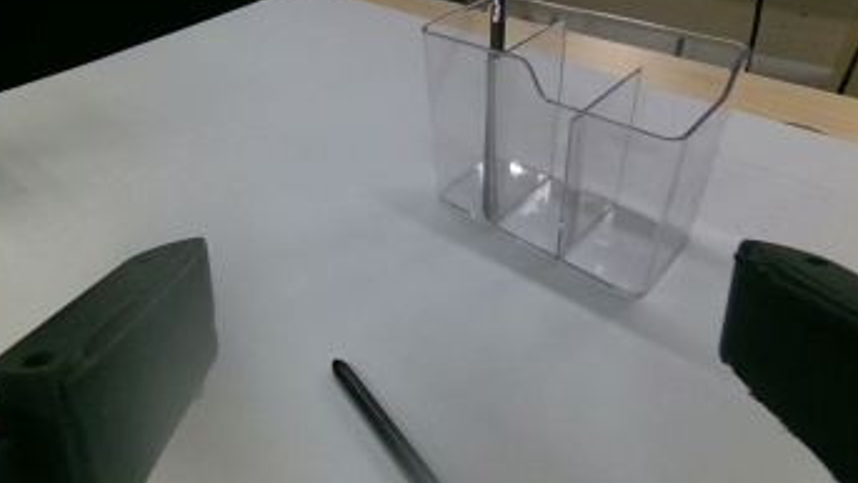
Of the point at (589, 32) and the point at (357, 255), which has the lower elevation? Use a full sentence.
The one that's lower is the point at (357, 255).
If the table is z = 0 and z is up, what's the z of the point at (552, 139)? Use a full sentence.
The point at (552, 139) is 6.8 cm above the table.
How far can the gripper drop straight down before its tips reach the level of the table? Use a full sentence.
To bring its tips level with the table, the hand must descend 11.7 cm.
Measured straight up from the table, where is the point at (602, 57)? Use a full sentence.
The point at (602, 57) is 8.0 cm above the table.
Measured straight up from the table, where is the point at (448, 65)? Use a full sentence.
The point at (448, 65) is 8.6 cm above the table.
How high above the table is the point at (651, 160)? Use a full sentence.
Measured up from the table, the point at (651, 160) is at 7.4 cm.
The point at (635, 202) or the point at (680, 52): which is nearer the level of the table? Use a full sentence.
Of the point at (635, 202) and the point at (680, 52), the point at (635, 202) is lower.
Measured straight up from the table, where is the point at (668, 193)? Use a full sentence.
The point at (668, 193) is 6.1 cm above the table.
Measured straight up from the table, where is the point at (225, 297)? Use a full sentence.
The point at (225, 297) is 0.0 cm above the table.
